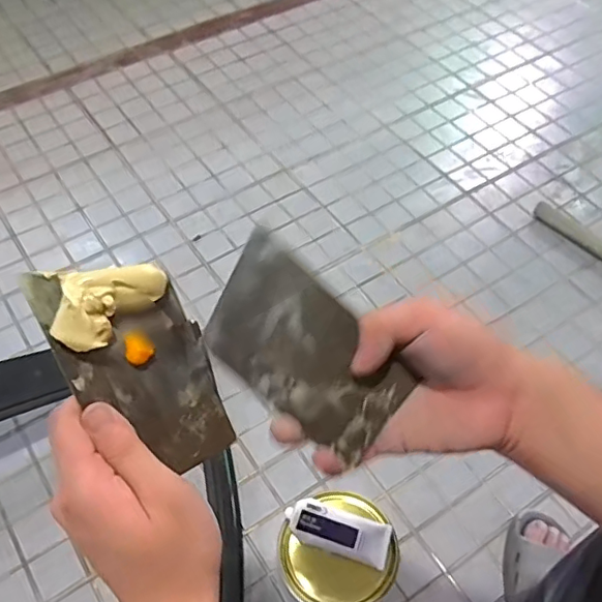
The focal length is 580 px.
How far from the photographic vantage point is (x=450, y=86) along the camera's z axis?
1.762 m

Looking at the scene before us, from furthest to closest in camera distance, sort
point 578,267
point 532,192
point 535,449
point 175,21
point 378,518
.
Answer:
point 175,21, point 532,192, point 578,267, point 378,518, point 535,449

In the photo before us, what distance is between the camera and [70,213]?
1.413 m

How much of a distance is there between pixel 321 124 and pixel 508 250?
2.126 ft

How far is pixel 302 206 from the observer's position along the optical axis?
1.380m

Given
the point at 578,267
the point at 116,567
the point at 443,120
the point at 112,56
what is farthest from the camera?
the point at 112,56

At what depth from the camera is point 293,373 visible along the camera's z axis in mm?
327

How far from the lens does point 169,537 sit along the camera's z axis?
0.279 m

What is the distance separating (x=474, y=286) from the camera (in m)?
1.277

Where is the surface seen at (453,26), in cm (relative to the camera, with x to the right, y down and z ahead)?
(50.9, -90.8, 200.3)

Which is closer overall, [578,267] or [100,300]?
[100,300]

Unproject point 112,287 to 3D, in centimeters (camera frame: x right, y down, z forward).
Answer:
(-10.0, -0.7, 31.1)

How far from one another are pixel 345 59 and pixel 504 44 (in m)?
0.557

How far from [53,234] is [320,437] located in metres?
1.214

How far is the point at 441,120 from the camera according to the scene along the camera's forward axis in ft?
5.444

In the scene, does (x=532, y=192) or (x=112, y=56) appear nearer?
(x=532, y=192)

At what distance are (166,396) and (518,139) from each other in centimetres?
155.4

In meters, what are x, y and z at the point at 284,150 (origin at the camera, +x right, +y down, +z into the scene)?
(-0.042, -0.400, 1.595)

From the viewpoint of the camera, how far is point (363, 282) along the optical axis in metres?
1.247

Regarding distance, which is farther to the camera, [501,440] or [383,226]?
[383,226]

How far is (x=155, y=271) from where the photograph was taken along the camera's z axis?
0.329 metres

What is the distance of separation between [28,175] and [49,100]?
0.329m

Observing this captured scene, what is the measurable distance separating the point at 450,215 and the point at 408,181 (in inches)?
5.86
